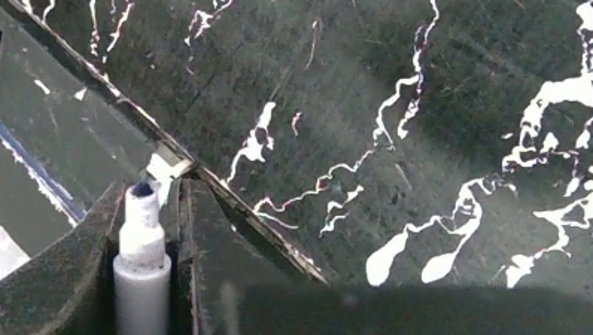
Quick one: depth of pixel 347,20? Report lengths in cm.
22
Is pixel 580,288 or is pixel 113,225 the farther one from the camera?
pixel 580,288
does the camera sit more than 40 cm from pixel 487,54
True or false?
false
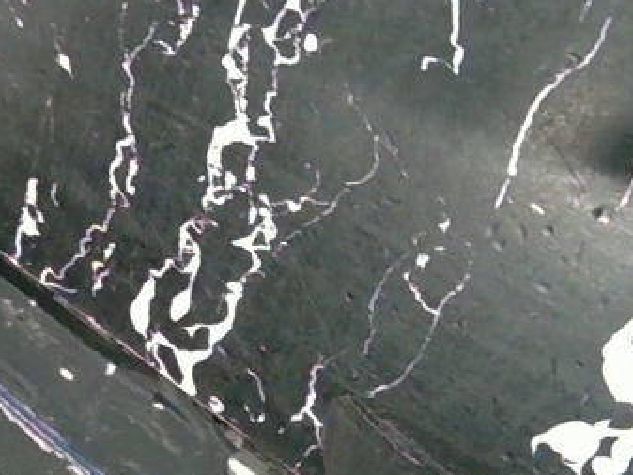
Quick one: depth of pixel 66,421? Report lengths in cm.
37
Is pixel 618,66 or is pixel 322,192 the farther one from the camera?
pixel 322,192
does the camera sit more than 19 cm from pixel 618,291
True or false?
true
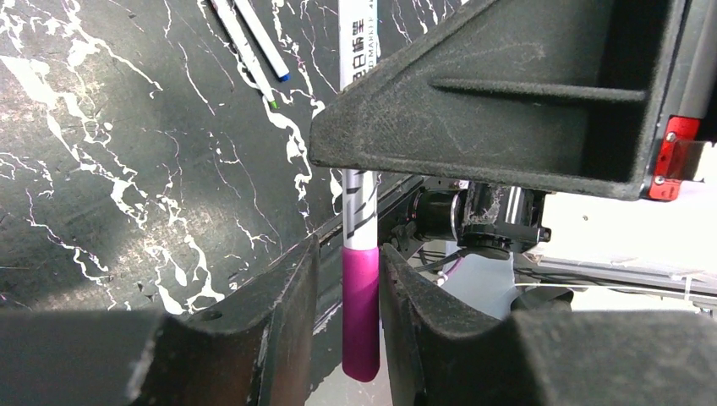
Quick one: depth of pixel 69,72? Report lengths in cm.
21
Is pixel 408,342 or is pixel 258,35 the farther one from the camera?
pixel 258,35
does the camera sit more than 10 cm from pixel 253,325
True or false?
false
